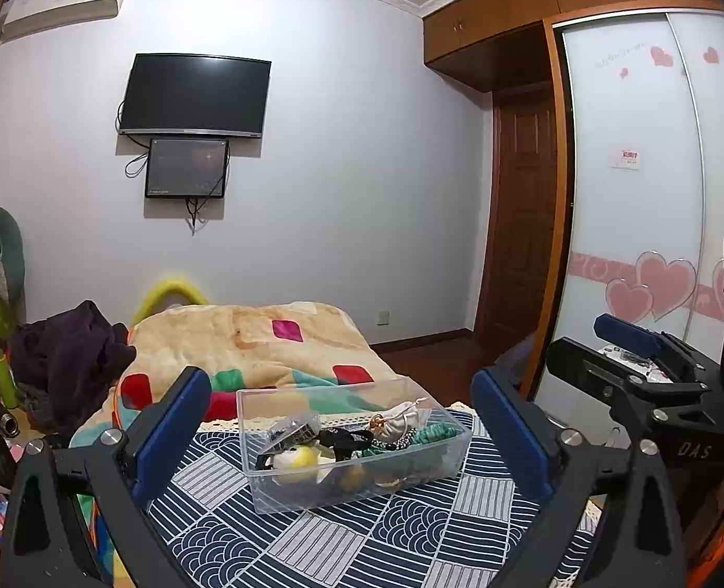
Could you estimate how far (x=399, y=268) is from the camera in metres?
2.05

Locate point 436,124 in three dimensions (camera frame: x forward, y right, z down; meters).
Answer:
(1.914, 0.519, -1.143)

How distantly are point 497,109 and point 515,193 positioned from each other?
2.337 feet

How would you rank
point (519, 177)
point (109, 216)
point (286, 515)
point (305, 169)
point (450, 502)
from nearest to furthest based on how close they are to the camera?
point (286, 515) < point (450, 502) < point (109, 216) < point (305, 169) < point (519, 177)

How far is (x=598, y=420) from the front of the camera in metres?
0.70

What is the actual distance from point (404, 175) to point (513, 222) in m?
0.87

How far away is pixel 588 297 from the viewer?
1.11 meters

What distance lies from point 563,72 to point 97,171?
2232mm

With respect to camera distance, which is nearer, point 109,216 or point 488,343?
point 109,216

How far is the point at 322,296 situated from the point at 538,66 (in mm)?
2022

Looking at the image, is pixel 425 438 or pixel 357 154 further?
pixel 357 154

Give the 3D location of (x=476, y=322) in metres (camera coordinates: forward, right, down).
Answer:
(2.448, 0.919, 0.229)

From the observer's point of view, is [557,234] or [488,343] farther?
[488,343]

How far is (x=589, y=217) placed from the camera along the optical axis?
1.08 meters

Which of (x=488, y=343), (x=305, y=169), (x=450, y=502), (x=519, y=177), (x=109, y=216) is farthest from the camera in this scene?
(x=488, y=343)

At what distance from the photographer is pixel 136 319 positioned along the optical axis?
130.7 centimetres

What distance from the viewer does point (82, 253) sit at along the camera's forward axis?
1.09 metres

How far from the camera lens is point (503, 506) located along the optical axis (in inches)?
11.48

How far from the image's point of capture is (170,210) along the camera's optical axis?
128.5cm

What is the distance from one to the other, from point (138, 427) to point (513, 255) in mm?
2336

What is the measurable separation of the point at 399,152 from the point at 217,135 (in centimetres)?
108.8

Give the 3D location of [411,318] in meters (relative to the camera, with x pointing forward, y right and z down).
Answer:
(2.231, 0.349, 0.176)

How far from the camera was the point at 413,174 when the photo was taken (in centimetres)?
192.3
